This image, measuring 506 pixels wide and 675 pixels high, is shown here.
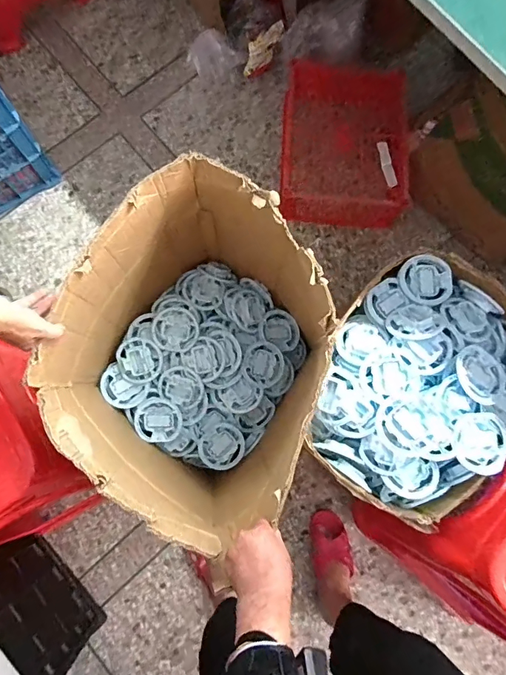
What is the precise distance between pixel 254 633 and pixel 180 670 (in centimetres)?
93.7

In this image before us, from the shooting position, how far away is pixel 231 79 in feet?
4.672

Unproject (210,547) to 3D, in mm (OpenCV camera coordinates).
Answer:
(-62, 306, 617)

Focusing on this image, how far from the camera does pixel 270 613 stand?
468 mm

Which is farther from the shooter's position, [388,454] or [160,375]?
[160,375]

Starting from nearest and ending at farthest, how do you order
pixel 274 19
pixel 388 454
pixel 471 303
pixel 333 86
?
pixel 388 454 < pixel 471 303 < pixel 333 86 < pixel 274 19

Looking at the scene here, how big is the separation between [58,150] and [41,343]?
107.2 cm

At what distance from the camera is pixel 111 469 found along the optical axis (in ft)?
2.406

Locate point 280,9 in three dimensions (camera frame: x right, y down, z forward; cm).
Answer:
(9.0, -108.9, 140.9)

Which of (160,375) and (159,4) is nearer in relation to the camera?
(160,375)

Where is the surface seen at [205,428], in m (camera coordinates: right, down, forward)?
(-0.116, 0.222, 1.027)

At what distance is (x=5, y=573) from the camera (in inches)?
37.70

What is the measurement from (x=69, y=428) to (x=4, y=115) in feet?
2.909

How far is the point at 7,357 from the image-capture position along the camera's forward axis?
2.499 ft

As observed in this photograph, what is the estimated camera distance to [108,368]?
0.997 metres

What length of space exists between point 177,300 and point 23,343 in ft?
1.580

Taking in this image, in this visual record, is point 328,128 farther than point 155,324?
Yes

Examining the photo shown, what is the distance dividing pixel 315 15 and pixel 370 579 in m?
1.755

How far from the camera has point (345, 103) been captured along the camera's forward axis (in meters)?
1.292

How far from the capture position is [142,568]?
1181 mm

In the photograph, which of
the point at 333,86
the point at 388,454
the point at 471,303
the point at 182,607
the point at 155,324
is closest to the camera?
the point at 388,454

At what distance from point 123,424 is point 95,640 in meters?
0.649

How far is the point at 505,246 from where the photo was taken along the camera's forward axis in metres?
1.348
